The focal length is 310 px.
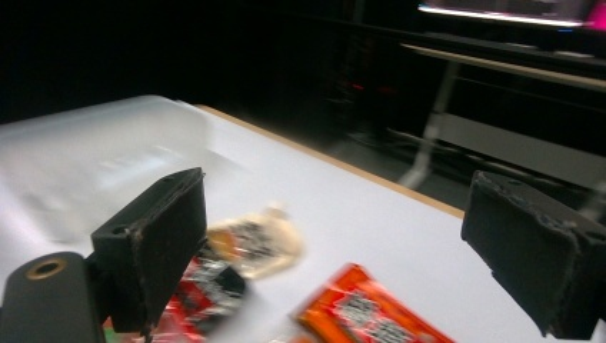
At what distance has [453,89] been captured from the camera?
1.594m

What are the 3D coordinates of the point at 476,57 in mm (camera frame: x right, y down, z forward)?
(556, -361, 985)

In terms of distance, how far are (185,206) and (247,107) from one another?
5.798ft

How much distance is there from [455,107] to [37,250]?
1.783 meters

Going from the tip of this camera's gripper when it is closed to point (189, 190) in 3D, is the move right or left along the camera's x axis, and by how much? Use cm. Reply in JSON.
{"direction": "left", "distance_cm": 3.8}

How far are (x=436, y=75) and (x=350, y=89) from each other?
514mm

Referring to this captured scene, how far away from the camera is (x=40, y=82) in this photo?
1.008 m

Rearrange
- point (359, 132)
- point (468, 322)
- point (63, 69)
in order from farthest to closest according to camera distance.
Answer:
1. point (359, 132)
2. point (63, 69)
3. point (468, 322)

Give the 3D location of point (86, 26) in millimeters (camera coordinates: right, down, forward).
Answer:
(-735, -493, 1050)

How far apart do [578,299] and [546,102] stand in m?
1.833

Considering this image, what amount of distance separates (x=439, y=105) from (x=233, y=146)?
135.4 cm

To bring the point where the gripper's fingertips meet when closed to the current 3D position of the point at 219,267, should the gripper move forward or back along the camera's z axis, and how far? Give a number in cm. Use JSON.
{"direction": "forward", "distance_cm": 18.9}

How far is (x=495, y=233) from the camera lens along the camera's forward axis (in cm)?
8.0

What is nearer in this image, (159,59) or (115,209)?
(115,209)

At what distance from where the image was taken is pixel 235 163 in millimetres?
527

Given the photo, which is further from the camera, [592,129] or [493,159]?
[493,159]

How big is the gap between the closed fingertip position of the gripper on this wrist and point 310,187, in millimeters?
376

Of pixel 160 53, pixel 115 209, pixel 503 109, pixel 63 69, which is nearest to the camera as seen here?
pixel 115 209

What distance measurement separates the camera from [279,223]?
38.9cm

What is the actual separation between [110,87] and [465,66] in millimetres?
1608

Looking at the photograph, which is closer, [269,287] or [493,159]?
[269,287]

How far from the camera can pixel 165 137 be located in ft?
1.736

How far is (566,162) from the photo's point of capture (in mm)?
1408

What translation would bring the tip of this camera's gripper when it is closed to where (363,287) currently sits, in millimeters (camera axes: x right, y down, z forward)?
(52, 110, 195)

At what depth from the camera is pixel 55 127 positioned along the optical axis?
0.407m

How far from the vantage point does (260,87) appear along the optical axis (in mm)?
1709

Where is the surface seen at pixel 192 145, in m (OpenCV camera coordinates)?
(-0.173, -0.041, 0.487)
